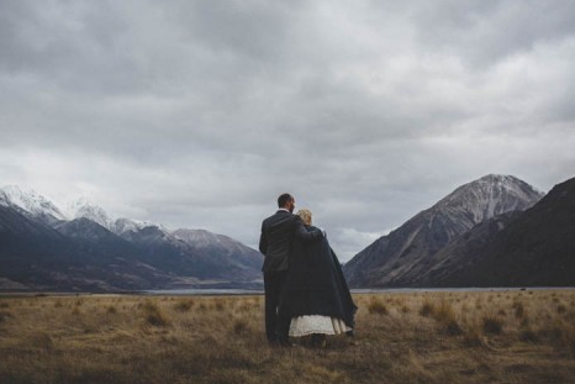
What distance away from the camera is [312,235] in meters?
8.76

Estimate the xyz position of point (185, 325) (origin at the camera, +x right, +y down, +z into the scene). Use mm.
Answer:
(-2719, 3576, 12311)

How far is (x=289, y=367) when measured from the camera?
6.63 metres

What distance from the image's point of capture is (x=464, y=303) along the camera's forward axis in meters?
19.8

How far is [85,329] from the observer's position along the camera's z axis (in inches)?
460

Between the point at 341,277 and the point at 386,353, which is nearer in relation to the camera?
the point at 386,353

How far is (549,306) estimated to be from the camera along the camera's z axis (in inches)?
639

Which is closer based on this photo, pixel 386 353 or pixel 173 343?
pixel 386 353

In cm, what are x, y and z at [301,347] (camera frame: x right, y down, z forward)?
(25, 275, 813)

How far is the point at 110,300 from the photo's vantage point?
27912 millimetres

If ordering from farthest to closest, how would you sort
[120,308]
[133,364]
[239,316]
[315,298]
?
[120,308] > [239,316] > [315,298] > [133,364]

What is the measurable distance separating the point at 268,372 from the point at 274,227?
3.24 m

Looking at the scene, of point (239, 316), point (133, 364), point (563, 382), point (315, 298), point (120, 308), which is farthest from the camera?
point (120, 308)

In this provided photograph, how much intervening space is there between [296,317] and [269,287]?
0.87 metres

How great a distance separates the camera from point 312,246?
9062 millimetres

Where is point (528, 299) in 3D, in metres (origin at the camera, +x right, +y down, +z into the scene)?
(11.41, 5.11, 21.83)

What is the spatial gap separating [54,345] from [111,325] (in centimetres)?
364

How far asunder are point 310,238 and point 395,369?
3041 mm

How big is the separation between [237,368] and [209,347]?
189 centimetres

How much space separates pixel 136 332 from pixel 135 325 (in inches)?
69.3

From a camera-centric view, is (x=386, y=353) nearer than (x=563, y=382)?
No

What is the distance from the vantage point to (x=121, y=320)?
1366 centimetres

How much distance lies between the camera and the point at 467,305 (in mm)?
18043
